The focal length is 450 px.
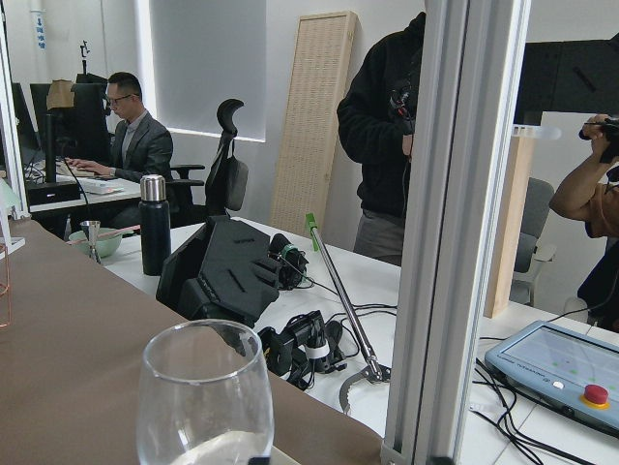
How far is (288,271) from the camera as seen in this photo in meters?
1.051

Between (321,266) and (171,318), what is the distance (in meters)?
0.583

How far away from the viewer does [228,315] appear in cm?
75.6

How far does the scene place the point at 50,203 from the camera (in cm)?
181.4

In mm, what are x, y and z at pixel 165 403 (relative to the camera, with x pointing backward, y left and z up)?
(-222, 72, -85)

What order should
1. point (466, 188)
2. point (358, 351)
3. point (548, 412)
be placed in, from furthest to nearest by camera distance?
point (358, 351)
point (548, 412)
point (466, 188)

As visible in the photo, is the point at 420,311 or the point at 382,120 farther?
the point at 382,120

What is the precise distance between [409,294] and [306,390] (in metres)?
0.386

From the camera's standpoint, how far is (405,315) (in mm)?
378

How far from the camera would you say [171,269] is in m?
0.794

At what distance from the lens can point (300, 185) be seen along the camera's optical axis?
2.726 m

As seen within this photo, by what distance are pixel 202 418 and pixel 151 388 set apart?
30 mm

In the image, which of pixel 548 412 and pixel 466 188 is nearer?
pixel 466 188

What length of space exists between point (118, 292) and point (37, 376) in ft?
0.813

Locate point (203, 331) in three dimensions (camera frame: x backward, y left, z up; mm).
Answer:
(-275, 66, -62)

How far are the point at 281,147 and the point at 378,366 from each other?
2188 millimetres

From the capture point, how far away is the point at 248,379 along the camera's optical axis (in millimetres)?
232

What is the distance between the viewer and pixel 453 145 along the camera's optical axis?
33.2 cm

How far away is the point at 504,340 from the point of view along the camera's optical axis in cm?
81.9

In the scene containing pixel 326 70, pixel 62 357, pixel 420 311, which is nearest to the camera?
pixel 420 311

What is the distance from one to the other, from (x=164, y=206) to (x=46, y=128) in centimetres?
119.0

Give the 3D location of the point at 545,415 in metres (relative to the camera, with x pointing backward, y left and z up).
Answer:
(-0.673, -0.355, -0.277)

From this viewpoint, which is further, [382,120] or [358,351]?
[382,120]
